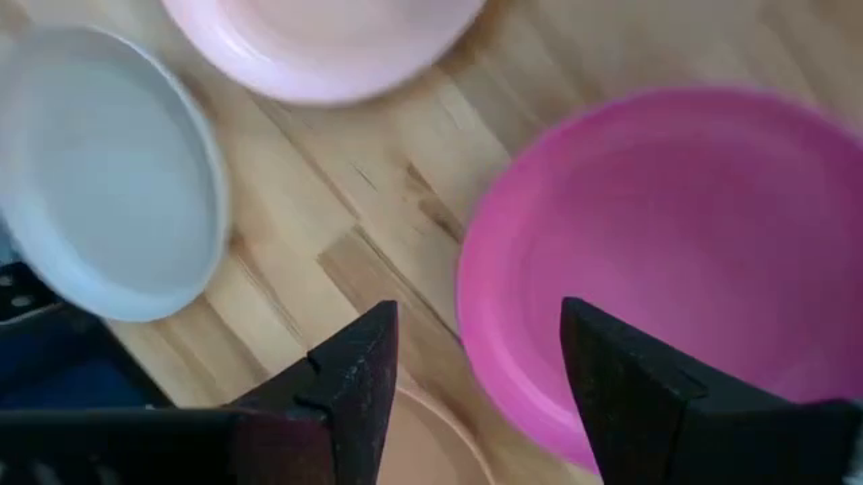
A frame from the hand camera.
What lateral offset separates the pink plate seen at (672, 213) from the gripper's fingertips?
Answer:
right by 104 mm
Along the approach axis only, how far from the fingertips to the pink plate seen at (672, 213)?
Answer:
about 111 mm
